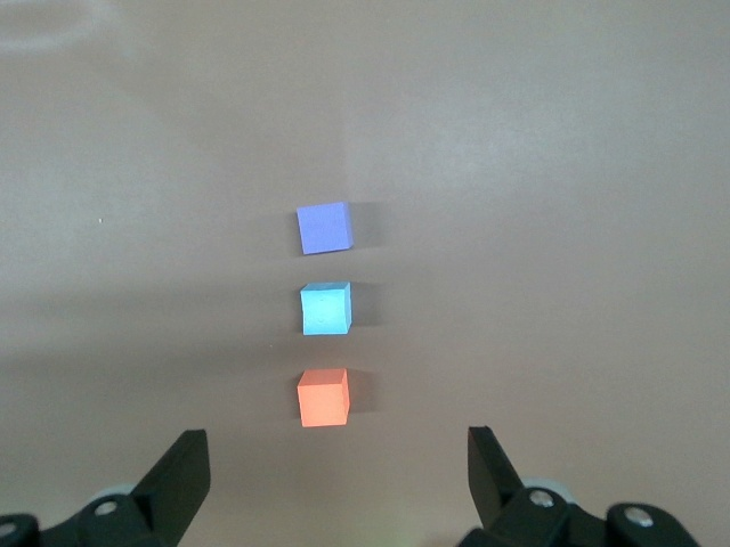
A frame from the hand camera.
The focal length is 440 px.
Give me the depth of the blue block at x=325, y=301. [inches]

22.8

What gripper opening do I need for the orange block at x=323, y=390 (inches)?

2.7

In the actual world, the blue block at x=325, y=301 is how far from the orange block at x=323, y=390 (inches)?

4.9

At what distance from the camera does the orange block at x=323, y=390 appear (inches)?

23.7

